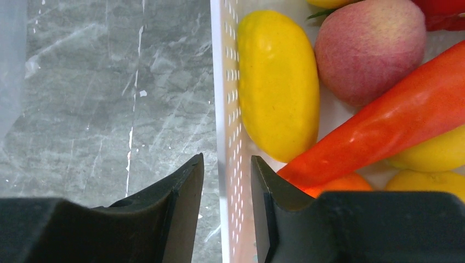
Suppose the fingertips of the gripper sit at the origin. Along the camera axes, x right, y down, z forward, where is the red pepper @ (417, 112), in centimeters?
(10.8, -2.9, -1.6)
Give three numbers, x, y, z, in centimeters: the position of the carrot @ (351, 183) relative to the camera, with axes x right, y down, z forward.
(8.5, 3.9, 17.6)
